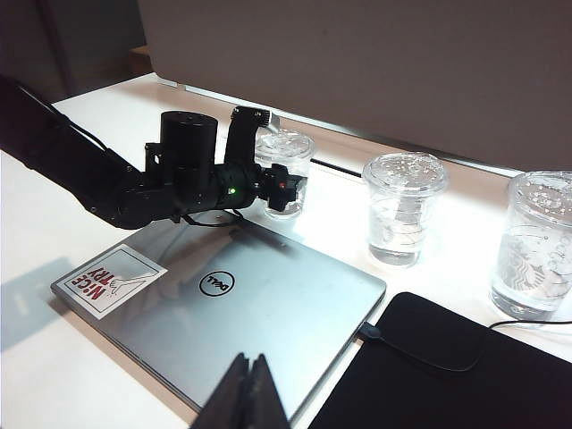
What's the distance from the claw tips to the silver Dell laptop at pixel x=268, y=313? ~13 in
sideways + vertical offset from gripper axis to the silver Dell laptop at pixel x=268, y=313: left by 1 in, down by 9 in
